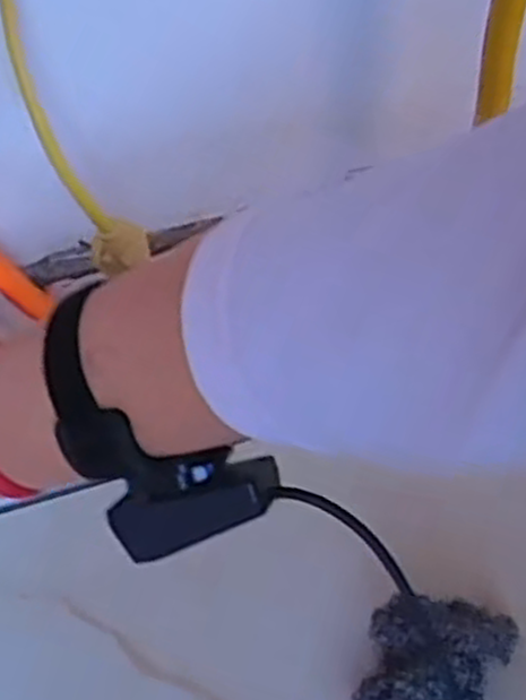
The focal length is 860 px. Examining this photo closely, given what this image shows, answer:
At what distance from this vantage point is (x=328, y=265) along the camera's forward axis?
10.03 inches

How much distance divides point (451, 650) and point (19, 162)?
0.35m

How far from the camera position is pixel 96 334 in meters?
0.32

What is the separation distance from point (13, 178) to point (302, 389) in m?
0.26

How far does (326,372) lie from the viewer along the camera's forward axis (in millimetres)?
264

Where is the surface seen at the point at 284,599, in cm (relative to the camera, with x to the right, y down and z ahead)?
(1.4, 15.3, 55.6)

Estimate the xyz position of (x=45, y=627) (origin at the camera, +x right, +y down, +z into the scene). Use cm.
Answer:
(-13.3, 16.7, 55.1)

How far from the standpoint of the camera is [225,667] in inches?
21.07

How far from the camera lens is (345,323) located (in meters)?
0.26

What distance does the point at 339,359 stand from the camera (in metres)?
0.26

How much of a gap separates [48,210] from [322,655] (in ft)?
1.01

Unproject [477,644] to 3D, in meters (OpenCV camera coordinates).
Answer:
(0.115, 0.155, 0.477)

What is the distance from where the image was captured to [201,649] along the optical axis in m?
0.54

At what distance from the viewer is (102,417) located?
1.078 feet

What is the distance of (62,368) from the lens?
330mm
